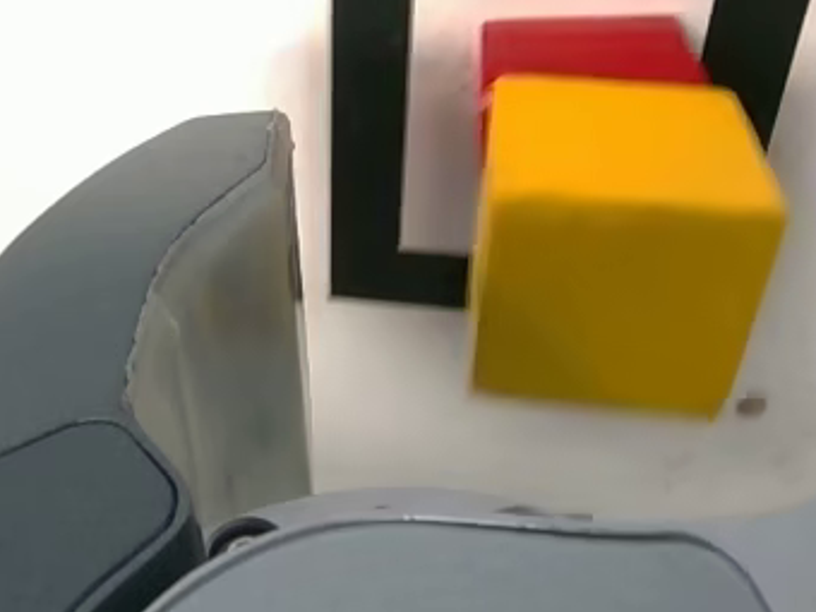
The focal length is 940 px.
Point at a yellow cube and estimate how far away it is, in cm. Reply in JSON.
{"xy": [620, 241], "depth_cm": 13.6}
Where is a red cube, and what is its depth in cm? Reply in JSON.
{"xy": [591, 49], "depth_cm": 18.7}
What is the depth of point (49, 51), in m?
0.227
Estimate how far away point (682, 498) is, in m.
0.264
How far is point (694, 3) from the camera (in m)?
0.192
